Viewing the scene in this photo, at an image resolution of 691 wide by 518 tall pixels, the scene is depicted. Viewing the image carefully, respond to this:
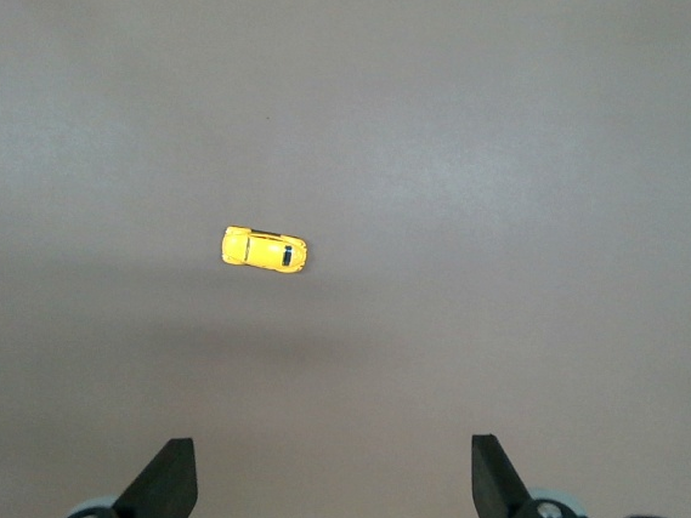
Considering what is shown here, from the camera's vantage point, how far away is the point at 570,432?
612 mm

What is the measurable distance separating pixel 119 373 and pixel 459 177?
1.699ft

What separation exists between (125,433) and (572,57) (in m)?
0.762

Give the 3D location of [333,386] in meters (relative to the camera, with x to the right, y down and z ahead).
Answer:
(-0.016, 0.170, 0.624)

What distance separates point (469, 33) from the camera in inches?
22.65

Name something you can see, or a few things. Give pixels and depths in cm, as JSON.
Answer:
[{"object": "car", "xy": [264, 249], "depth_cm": 57.6}]

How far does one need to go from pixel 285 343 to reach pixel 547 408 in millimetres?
360

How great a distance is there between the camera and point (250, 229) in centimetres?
60.8

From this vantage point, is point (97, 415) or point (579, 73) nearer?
point (579, 73)

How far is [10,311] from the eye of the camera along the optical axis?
25.07 inches

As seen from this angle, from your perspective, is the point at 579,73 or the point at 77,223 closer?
the point at 579,73

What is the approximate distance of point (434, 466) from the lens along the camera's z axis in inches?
24.67

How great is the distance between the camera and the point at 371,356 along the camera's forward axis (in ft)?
2.026

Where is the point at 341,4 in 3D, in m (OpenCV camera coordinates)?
(-0.004, -0.312, 0.581)

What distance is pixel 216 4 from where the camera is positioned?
1.933 ft

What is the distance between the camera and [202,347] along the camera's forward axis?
62.9cm

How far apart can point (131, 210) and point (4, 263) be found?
0.187 m

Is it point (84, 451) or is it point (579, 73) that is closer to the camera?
point (579, 73)
